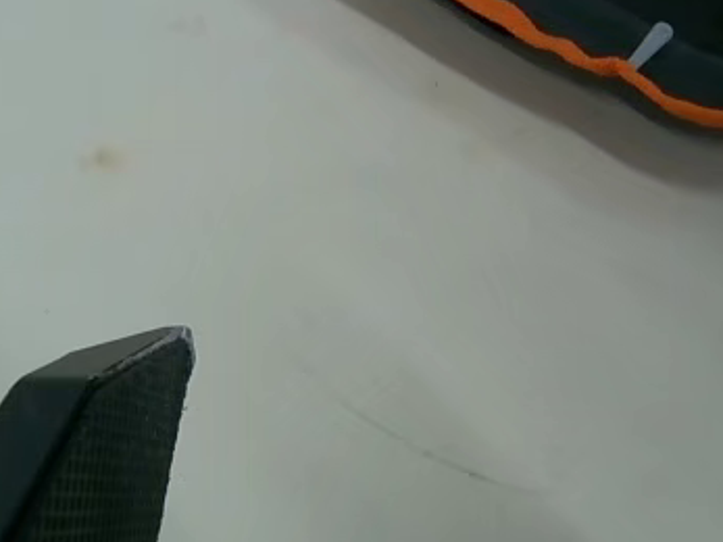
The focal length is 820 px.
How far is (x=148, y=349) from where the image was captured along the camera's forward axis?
0.300 ft

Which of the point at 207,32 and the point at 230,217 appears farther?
the point at 207,32

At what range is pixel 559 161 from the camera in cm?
21.1

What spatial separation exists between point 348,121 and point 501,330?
0.074m

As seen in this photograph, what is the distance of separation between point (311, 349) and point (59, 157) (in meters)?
0.084

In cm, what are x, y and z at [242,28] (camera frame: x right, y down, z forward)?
(-3.4, -7.0, 24.0)

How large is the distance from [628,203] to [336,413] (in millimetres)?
94

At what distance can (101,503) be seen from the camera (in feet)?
0.242

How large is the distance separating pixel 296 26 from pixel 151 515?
0.181 m

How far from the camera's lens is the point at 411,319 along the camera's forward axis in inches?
7.02

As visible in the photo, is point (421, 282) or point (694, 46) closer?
point (421, 282)

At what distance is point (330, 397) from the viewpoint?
0.166 m

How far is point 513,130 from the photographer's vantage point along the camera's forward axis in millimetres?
218

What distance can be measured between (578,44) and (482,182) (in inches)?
1.97

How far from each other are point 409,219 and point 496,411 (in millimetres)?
55

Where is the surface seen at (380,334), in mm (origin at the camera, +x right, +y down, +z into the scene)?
(4, 14, 176)

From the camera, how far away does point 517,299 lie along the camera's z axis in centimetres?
18.3

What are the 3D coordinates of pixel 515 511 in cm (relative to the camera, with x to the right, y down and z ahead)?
(2.9, 4.5, 15.1)

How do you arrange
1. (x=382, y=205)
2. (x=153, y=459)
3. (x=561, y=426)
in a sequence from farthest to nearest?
(x=382, y=205) → (x=561, y=426) → (x=153, y=459)

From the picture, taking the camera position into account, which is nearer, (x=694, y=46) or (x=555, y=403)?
(x=555, y=403)

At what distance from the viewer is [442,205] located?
0.201 m

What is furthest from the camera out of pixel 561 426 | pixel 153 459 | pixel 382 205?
pixel 382 205

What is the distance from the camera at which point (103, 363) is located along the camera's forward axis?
8.4 centimetres
